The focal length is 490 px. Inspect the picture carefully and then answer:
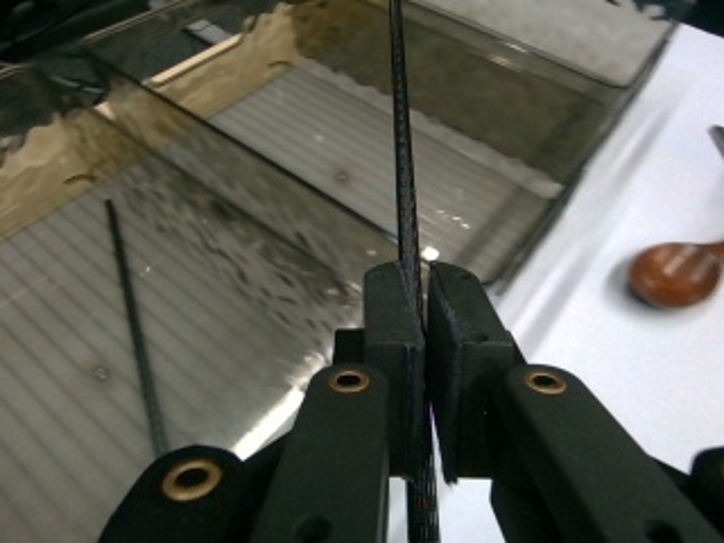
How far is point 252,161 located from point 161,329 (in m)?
0.10

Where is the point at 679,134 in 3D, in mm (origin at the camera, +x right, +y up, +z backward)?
(246, 106, -371)

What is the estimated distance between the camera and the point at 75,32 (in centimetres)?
159.8

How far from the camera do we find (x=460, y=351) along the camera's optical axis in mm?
76

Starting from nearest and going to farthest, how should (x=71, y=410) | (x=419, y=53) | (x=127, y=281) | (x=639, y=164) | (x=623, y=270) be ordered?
1. (x=71, y=410)
2. (x=127, y=281)
3. (x=623, y=270)
4. (x=419, y=53)
5. (x=639, y=164)

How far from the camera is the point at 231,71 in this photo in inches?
14.48

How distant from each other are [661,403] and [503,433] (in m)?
0.22

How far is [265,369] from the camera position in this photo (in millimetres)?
245

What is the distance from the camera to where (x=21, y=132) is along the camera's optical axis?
273 mm

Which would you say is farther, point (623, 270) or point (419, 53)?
point (419, 53)

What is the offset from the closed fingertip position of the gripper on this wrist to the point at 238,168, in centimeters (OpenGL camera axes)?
(-7.3, 5.8, -12.9)

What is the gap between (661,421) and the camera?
0.24 metres

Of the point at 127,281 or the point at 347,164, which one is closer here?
the point at 127,281

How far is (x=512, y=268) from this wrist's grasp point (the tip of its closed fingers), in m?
0.15

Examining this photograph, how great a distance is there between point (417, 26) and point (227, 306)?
212 mm

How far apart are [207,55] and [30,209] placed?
0.15 meters

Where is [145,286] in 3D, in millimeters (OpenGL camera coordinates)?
(-117, -8, -269)

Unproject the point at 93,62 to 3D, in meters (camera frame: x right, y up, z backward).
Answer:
(-0.148, 0.116, -0.274)

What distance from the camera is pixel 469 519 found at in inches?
8.28

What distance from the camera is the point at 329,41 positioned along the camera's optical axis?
0.37m

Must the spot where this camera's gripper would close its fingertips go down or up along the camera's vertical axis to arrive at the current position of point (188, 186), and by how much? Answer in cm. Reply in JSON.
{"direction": "up", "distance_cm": 4.6}

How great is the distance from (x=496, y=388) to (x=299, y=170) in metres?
0.28

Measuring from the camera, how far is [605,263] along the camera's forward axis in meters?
0.29

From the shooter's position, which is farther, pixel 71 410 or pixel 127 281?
pixel 127 281

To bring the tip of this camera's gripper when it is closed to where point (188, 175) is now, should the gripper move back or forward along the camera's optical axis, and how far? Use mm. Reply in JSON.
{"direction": "forward", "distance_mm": 106}

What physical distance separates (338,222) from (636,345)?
0.585 ft

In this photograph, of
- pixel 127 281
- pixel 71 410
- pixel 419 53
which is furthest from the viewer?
pixel 419 53
